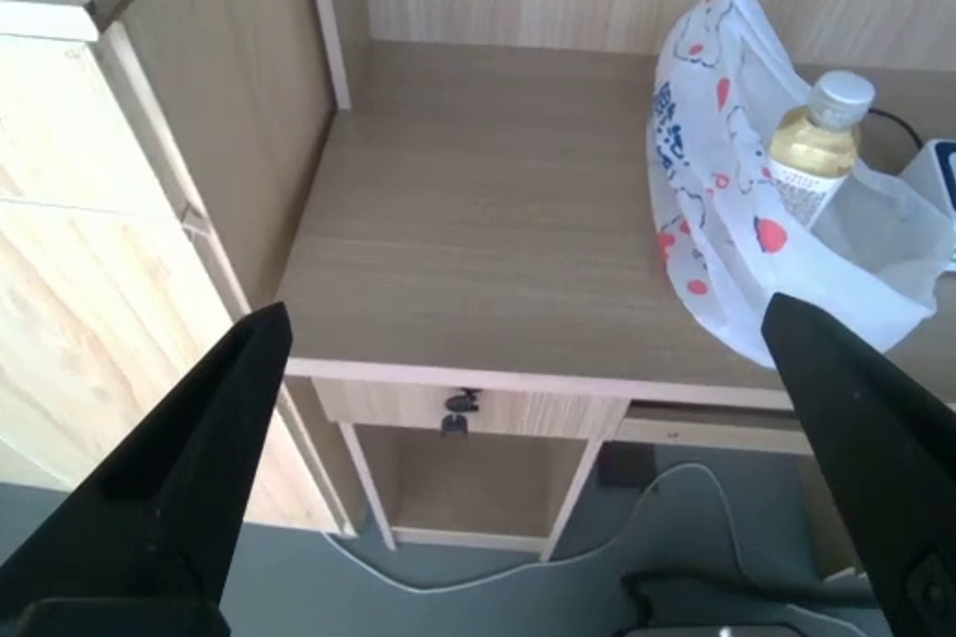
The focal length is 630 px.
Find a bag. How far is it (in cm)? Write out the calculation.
Position in the image: (869, 247)
Edges: (655, 80), (891, 346)
Size in pixels = √((891 - 655)² + (346 - 80)²) = 356 px
Physical size ≈ 29.8 cm
Depth = focal length × physical size / size in pixels = 630 × 29.8 / 356 = 52.7 cm
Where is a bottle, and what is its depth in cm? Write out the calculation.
Position in the image: (815, 138)
Edges: (783, 118), (853, 164)
Size in pixels = √((853 - 783)² + (164 - 118)²) = 84 px
Physical size ≈ 5.8 cm
Depth = focal length × physical size / size in pixels = 630 × 5.8 / 84 = 43.5 cm
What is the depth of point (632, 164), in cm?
63.0
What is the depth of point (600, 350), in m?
0.497
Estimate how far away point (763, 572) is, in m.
1.071
